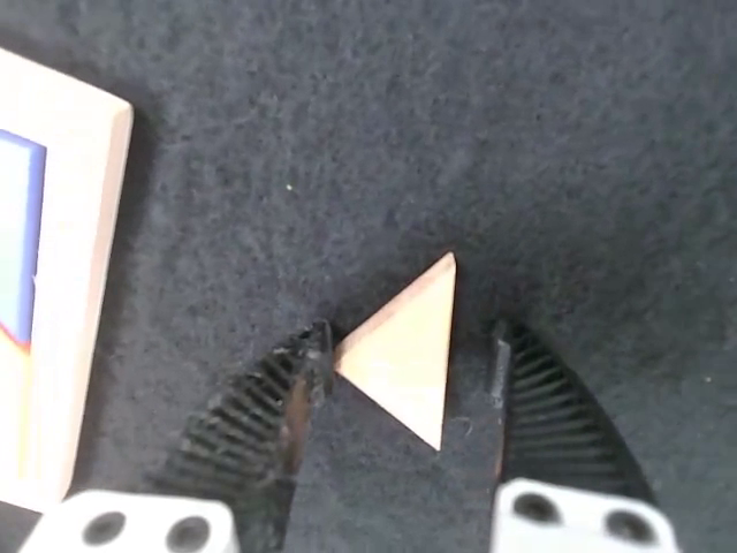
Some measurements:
> distance from camera to pixel [500, 122]? Tell me briefly.
The depth is 9.3 centimetres.
> ok so pixel [92, 447] and the tray at [81, 289], which one is further away from the camera in this shot
Tell me briefly.
That's pixel [92, 447].
> From this vantage point, how far off is the pale wooden triangle at [403, 351]? Tell me briefly.
11.3 centimetres or so.
> Given pixel [44, 475] and pixel [261, 391], return the one farther from the camera. Tell me briefly.
It's pixel [44, 475].
> how far is the tray at [81, 289] from the pale wooden triangle at [403, 351] in real life
Tell me briefly.
Approximately 6.7 centimetres.
> please estimate depth for pixel [73, 237]
Tell me briefly.
The camera is 10.0 centimetres from pixel [73, 237].
> What is the Euclidean distance between pixel [261, 391] and pixel [44, 475]? Tell me briefly.
The distance is about 7.8 centimetres.
